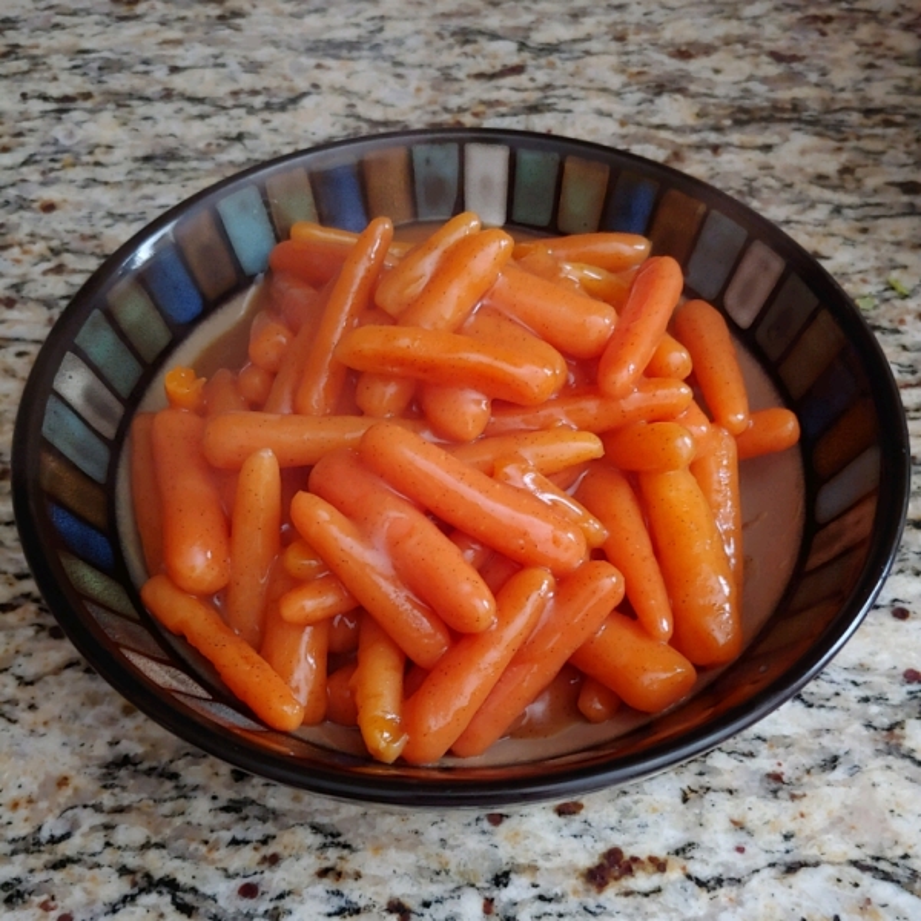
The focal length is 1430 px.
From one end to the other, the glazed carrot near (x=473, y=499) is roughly 5.7 centimetres.
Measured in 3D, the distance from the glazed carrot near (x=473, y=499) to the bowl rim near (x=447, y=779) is 6.4 centimetres.
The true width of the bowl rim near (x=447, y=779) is 18.3 centimetres.
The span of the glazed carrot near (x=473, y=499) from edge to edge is 1.4 centimetres.
